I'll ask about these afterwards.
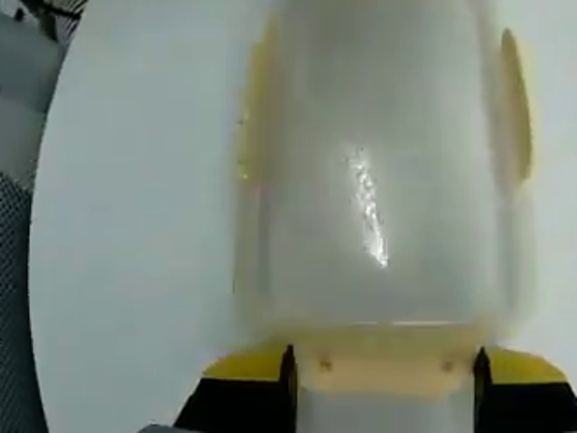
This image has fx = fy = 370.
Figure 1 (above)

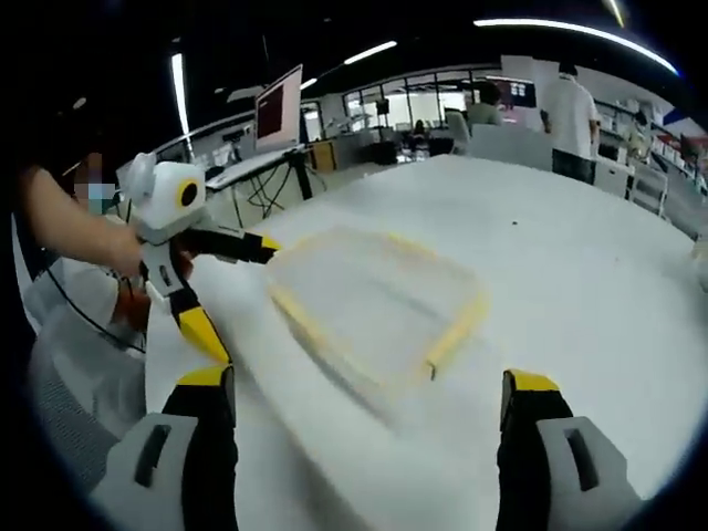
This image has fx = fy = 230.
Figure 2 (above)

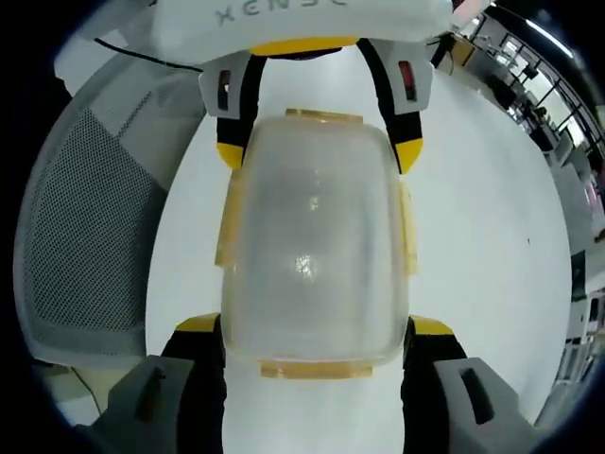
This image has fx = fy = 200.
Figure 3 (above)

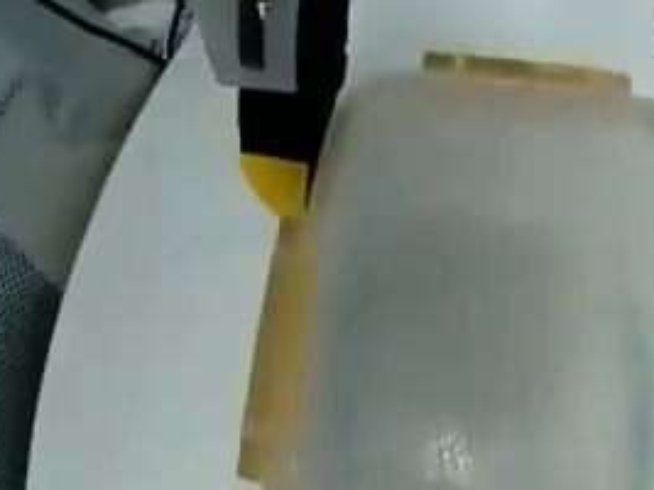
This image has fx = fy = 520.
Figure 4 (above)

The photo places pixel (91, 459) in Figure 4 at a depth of 19.3 cm.
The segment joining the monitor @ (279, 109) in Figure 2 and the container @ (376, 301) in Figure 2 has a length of 64.1 cm.
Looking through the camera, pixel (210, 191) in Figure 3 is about 19.3 cm away.
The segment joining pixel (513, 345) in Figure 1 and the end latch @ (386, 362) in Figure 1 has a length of 5.0 cm.
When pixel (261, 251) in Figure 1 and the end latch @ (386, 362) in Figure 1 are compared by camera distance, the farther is pixel (261, 251) in Figure 1.
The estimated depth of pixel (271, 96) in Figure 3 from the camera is 24.2 cm.
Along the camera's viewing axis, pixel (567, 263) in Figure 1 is 11.6 cm out.
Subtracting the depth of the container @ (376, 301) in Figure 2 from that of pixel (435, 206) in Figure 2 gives 20.2 cm.
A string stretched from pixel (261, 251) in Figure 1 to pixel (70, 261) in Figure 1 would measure 10.6 cm.
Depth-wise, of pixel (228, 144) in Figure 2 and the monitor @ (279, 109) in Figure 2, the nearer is the monitor @ (279, 109) in Figure 2.
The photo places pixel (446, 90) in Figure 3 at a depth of 31.6 cm.
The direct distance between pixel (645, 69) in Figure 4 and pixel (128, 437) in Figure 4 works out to 30.4 cm.
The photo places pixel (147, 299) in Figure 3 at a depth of 15.4 cm.
